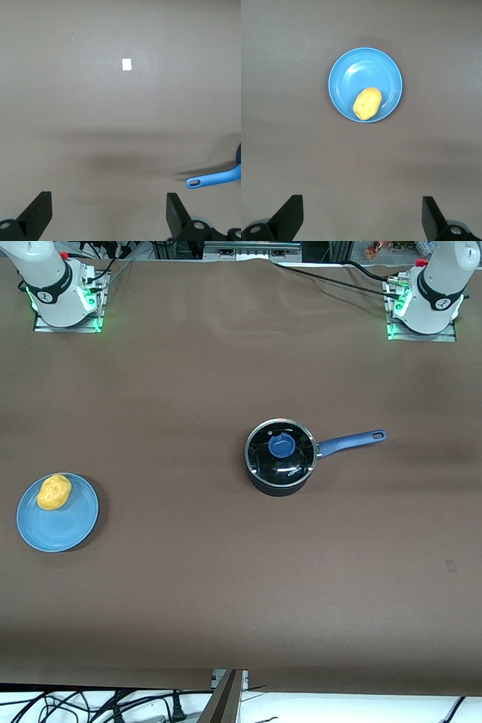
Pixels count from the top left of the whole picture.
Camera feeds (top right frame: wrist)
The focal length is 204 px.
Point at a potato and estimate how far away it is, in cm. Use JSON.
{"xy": [366, 103], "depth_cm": 52.9}
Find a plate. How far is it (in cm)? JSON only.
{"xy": [345, 73], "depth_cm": 55.9}
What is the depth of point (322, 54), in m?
0.557
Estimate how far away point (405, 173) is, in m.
0.626
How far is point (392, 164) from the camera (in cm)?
62.0
